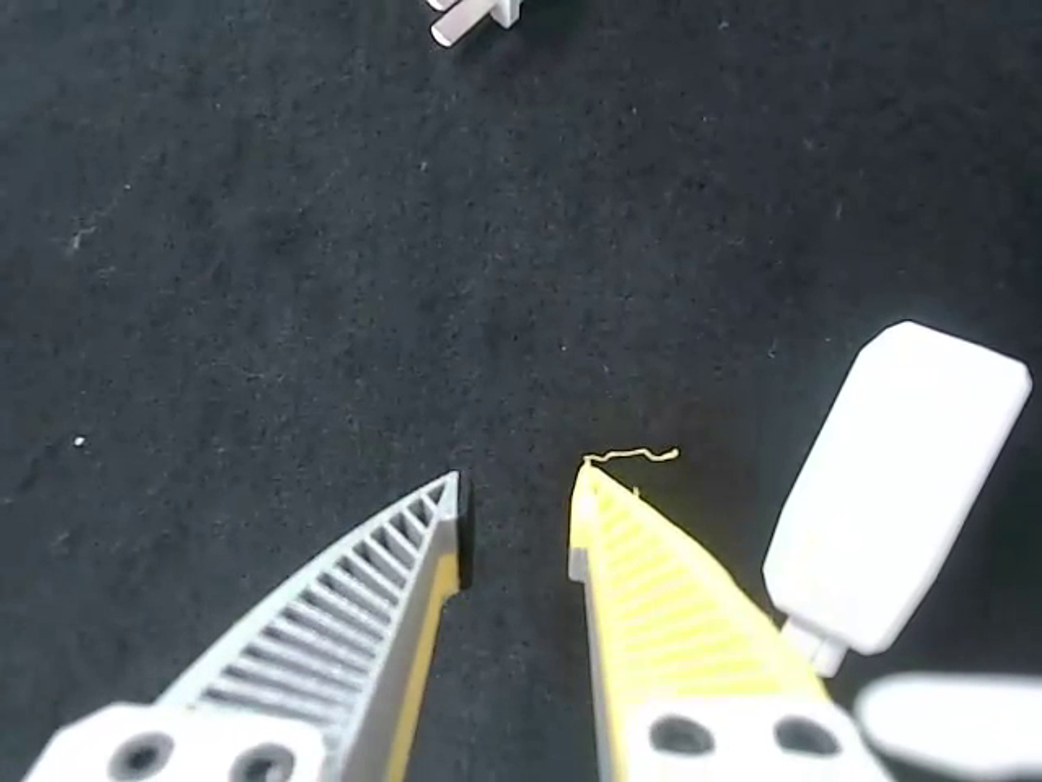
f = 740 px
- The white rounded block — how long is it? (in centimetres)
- Roughly 5.0 centimeters.
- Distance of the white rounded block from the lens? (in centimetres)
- Somewhere near 11.3 centimeters.
